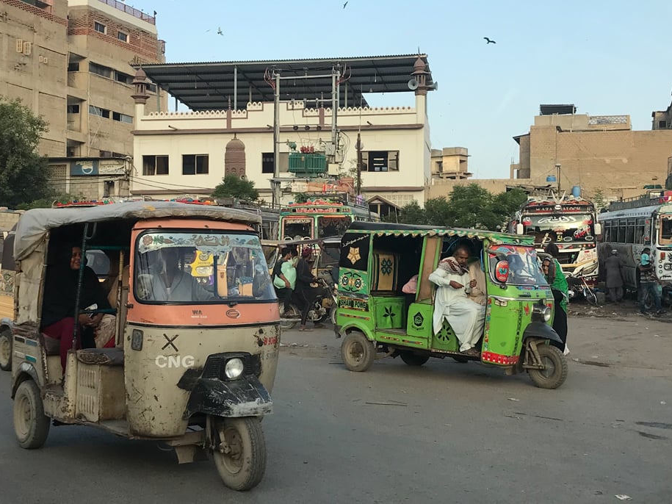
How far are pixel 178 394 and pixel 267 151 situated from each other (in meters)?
45.6

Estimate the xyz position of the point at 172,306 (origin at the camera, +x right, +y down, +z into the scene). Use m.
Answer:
(-1.22, 0.40, 5.71)

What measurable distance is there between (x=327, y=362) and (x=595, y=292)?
48.9 feet

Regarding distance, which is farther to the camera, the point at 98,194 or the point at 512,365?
the point at 98,194

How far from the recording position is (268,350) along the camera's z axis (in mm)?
6186

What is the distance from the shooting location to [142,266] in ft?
19.3

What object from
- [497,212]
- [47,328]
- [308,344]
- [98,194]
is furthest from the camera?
[98,194]

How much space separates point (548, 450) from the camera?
6.99 metres

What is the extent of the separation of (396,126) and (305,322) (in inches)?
1273

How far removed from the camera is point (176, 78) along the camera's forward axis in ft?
180

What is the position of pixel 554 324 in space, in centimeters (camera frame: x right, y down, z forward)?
(319, 106, 1111)

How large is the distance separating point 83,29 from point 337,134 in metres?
33.2

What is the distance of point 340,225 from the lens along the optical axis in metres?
22.9

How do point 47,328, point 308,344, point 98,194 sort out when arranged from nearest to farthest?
1. point 47,328
2. point 308,344
3. point 98,194

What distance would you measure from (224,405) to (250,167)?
4598 cm

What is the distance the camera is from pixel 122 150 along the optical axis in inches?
2725

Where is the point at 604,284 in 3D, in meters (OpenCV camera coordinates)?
(8.98, 1.09, 25.37)

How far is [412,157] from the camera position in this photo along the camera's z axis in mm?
48824

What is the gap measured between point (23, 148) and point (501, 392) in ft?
137

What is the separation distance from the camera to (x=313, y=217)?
2301cm

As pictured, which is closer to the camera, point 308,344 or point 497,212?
point 308,344

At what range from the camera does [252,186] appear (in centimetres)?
4377

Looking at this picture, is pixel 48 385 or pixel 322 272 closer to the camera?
pixel 48 385
